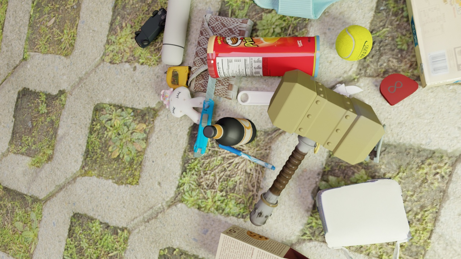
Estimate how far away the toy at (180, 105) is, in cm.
78.5
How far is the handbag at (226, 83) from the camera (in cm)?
75.3
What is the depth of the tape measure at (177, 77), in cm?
80.7
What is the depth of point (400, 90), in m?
0.61
